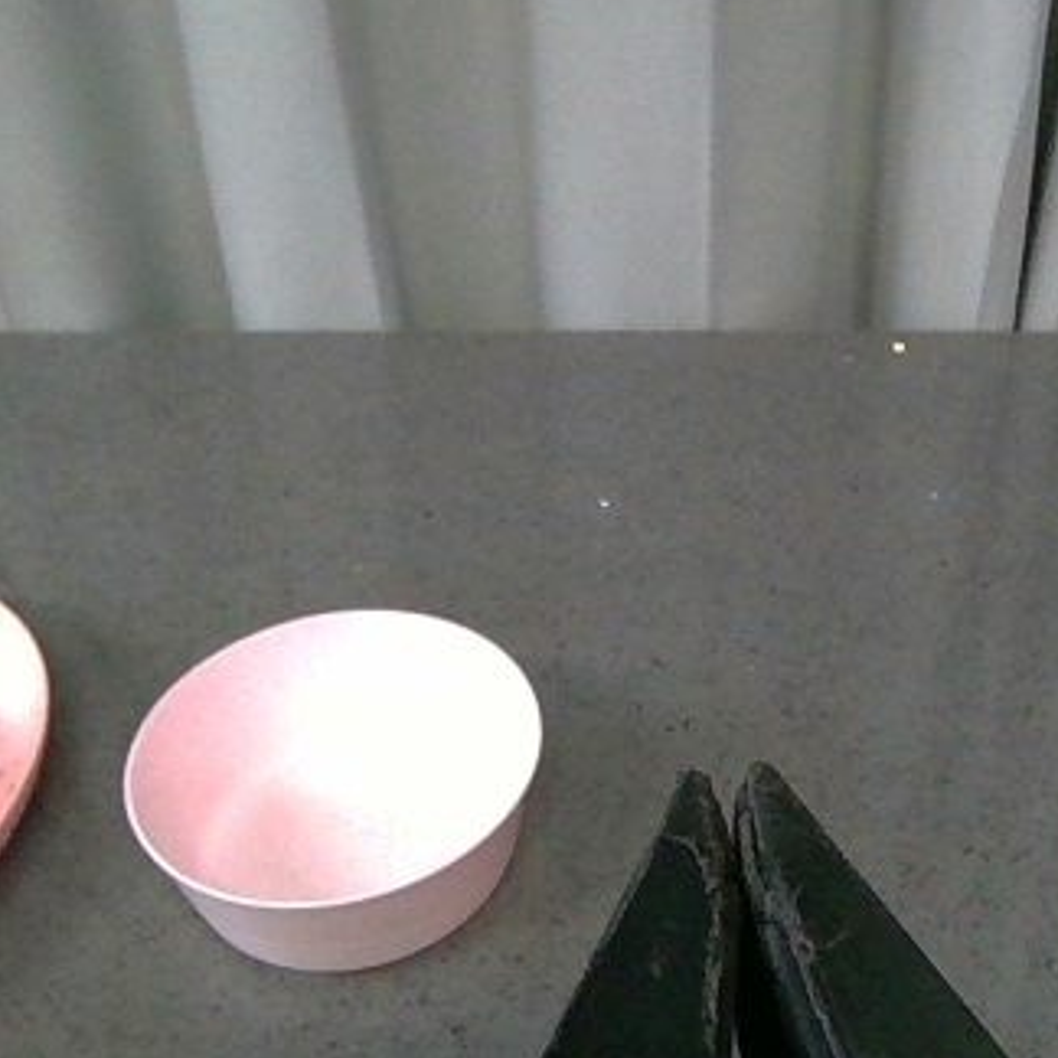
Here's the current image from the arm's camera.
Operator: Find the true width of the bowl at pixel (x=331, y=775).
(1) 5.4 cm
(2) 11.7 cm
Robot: (2) 11.7 cm
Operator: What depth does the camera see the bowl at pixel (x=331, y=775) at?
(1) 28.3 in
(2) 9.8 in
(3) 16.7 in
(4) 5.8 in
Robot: (3) 16.7 in
